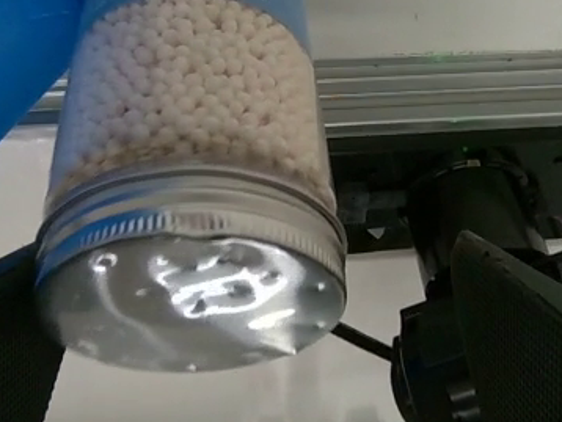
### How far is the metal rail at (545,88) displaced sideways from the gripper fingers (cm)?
12.9 cm to the right to line up with the metal rail at (545,88).

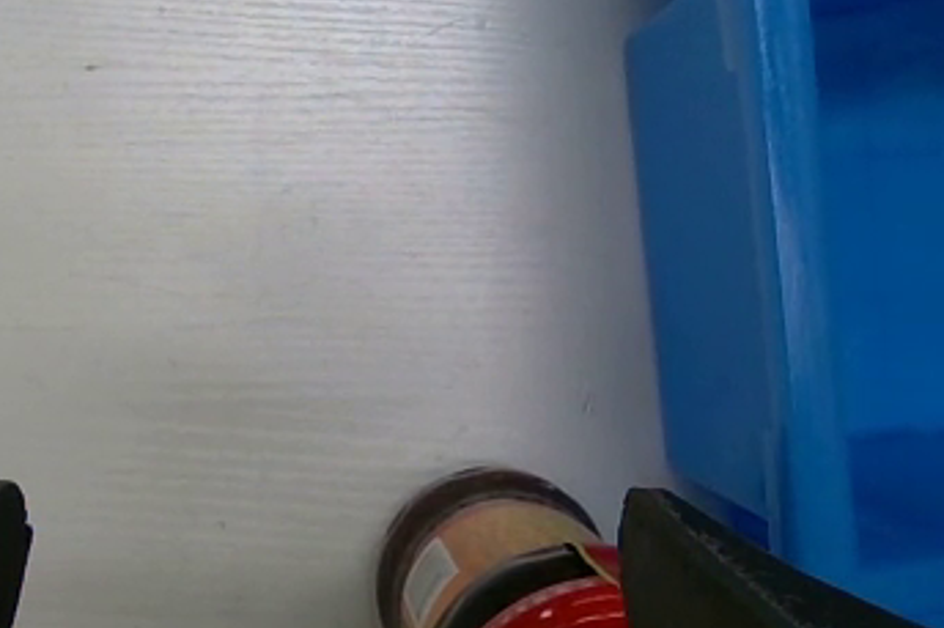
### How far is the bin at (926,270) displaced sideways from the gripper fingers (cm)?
17.5 cm to the right to line up with the bin at (926,270).

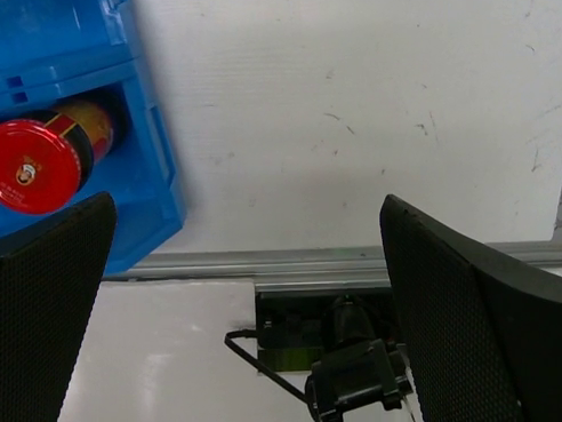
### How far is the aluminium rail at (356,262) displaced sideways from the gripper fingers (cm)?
10.3 cm to the right to line up with the aluminium rail at (356,262).

